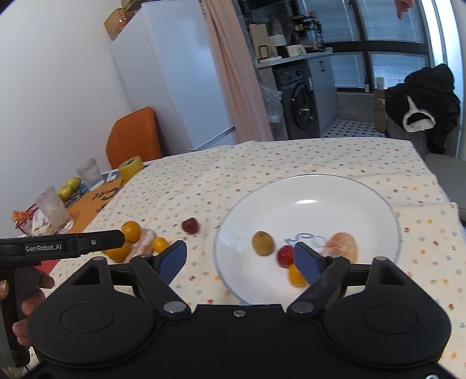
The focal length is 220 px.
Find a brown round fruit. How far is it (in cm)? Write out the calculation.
Position in the image: (262, 241)
Edges: (254, 249), (271, 237)
Apparent size = sqrt((271 - 254)**2 + (249 - 237)**2) = 21 px
Real size ~ 2.5 cm
Distance = focal length * real size / apparent size = 220 * 2.5 / 21 = 26.2 cm
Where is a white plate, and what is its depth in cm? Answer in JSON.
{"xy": [296, 208], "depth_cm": 29.0}
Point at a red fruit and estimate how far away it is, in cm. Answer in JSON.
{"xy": [285, 257], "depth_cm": 22.4}
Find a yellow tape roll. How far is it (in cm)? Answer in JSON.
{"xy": [128, 169], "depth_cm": 58.1}
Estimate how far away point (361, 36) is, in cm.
171.8
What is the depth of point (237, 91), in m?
1.180
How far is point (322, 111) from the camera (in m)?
2.102
